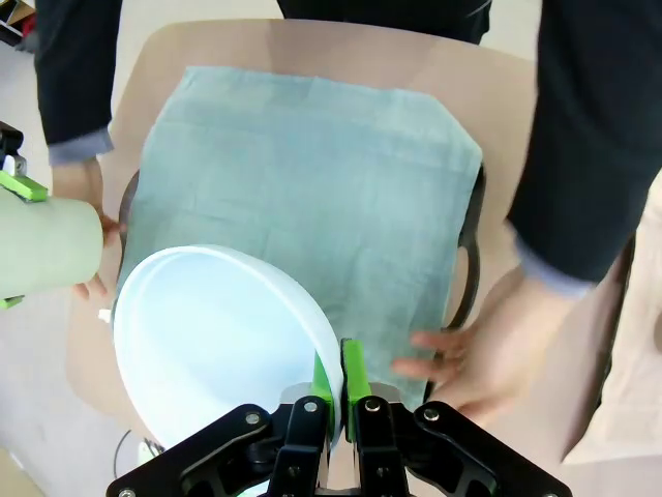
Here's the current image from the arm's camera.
Query: Where along the depth axis is the spot at pixel (638, 303), counting from the camera?
Result: 33.5 cm.
Query: Where along the depth axis is the spot at pixel (460, 199), counting from the camera?
Result: 38.2 cm.
Query: Where along the depth axis is the spot at pixel (379, 38), counting from the camera?
Result: 41.3 cm.
